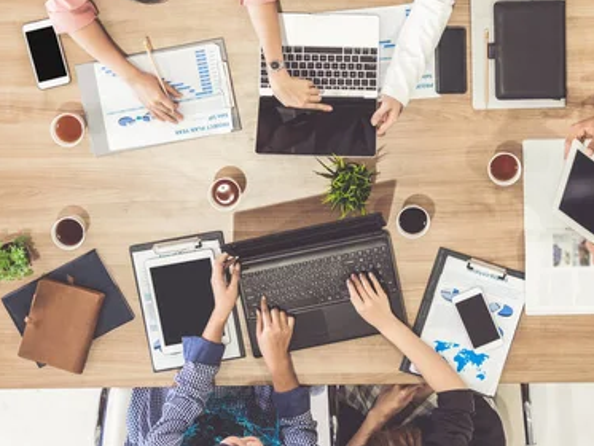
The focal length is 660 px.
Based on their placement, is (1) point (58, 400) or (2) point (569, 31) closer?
(2) point (569, 31)

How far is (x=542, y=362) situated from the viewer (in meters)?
1.63

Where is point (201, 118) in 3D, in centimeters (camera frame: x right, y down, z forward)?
(-24, -26, 168)

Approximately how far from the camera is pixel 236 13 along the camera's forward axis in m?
1.64

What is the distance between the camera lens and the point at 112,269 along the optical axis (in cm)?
174

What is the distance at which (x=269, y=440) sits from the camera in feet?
5.87

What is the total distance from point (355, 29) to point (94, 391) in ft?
5.65

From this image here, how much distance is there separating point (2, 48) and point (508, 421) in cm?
171

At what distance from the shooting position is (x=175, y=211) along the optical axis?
1.71 m

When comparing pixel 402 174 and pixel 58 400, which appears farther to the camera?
pixel 58 400

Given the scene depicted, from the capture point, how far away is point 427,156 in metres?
1.62

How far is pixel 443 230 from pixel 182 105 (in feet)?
2.40

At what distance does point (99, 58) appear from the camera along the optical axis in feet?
5.45

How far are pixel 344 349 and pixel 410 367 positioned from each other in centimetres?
17

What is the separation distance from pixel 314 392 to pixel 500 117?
94cm

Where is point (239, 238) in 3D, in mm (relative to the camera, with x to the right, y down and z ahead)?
(-144, 37, 1699)

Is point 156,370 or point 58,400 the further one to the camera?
point 58,400

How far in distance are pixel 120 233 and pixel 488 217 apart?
3.07 ft

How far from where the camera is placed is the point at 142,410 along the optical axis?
1955mm

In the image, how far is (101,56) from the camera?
1658mm

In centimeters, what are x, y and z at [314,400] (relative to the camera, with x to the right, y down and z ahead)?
(5, 51, 194)
